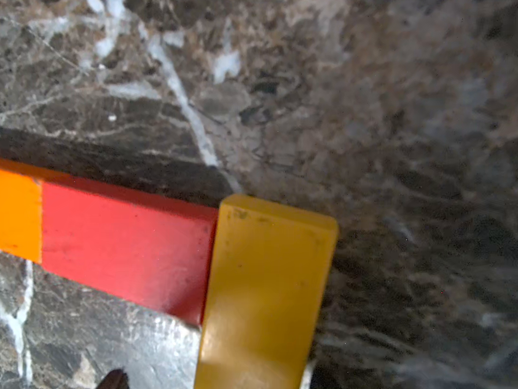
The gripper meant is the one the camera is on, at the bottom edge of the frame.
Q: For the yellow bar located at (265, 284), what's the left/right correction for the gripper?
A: Right: 1.2 centimeters.
